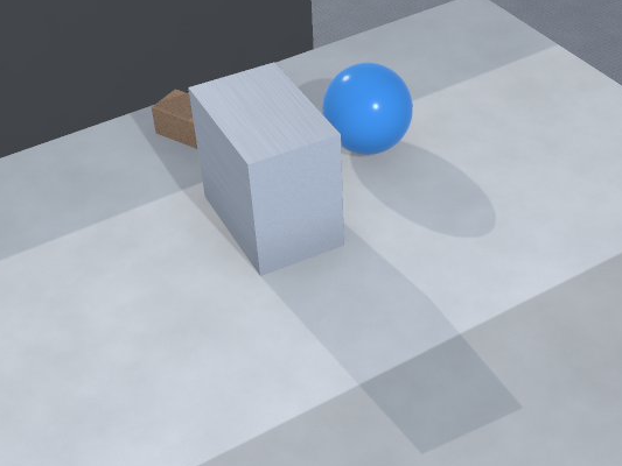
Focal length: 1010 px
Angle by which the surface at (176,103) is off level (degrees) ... 0
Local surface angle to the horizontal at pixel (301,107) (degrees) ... 0
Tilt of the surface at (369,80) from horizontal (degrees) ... 19
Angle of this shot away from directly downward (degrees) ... 49
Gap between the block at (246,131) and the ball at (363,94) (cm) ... 3.5
